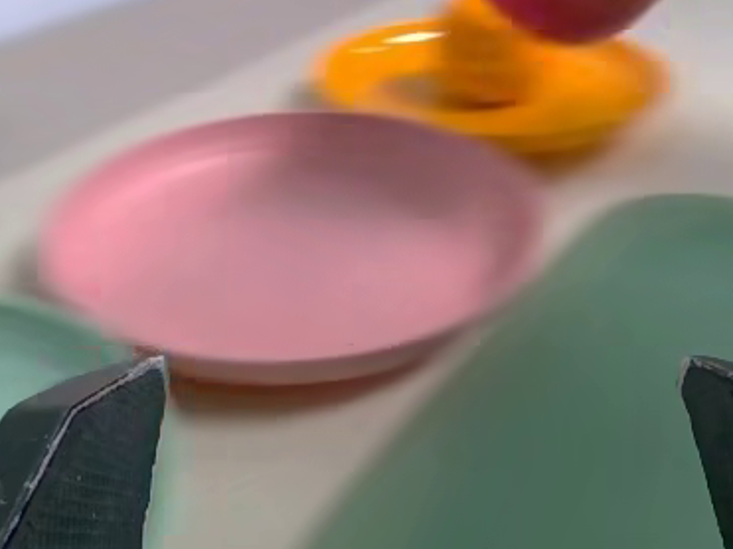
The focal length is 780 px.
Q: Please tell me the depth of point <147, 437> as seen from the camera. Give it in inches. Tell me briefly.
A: Seen from the camera, point <147, 437> lies at a depth of 3.6 inches.
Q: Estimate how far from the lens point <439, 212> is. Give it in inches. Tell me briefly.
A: In this image, the depth of point <439, 212> is roughly 13.3 inches.
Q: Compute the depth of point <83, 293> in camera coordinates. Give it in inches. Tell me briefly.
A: From the viewpoint of this photo, point <83, 293> is 11.2 inches away.
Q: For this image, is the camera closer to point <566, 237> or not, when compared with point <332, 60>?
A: yes
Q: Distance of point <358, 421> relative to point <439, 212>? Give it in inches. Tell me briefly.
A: Point <358, 421> lies at a distance from point <439, 212> of about 4.9 inches.
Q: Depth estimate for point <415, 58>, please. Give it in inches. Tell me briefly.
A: The range from the camera to point <415, 58> is 19.8 inches.
